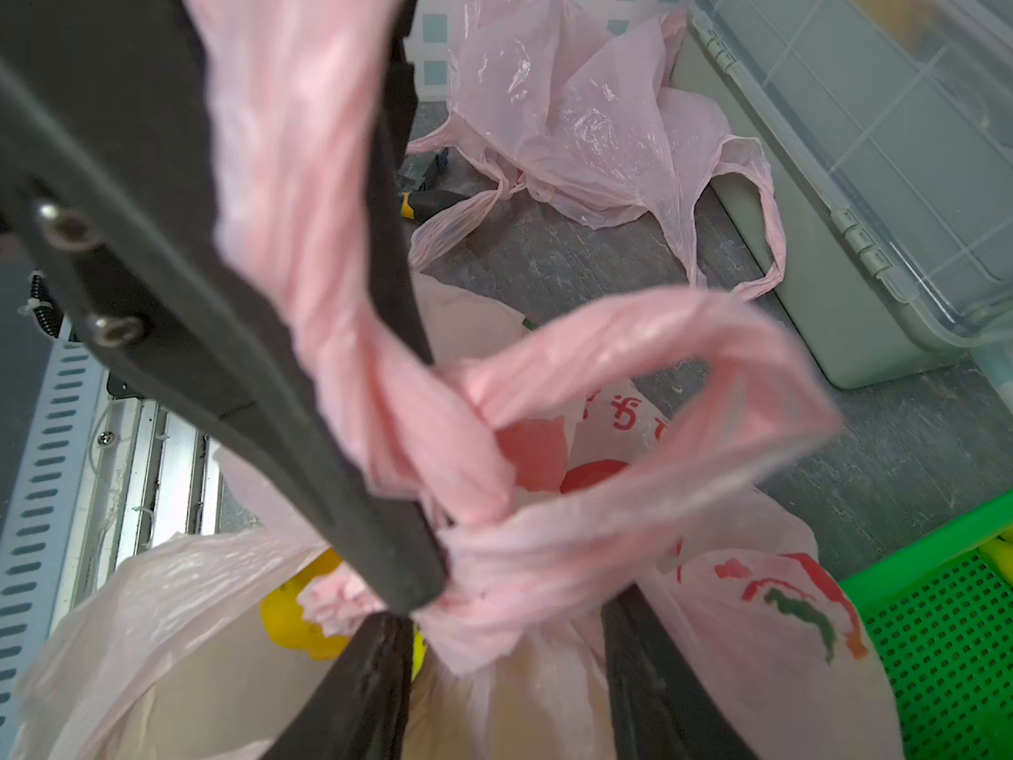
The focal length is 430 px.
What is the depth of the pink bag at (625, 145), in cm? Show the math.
True size ≈ 31.3 cm
Edge pixels: (438, 129), (764, 158)
Size in pixels = √((764 − 438)² + (158 − 129)²) = 327 px
Distance = focal length × true size / size in pixels = 430 × 31.3 / 327 = 41.2 cm
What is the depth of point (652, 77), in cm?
44.3
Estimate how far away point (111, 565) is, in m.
0.278
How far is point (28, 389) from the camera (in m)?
0.320
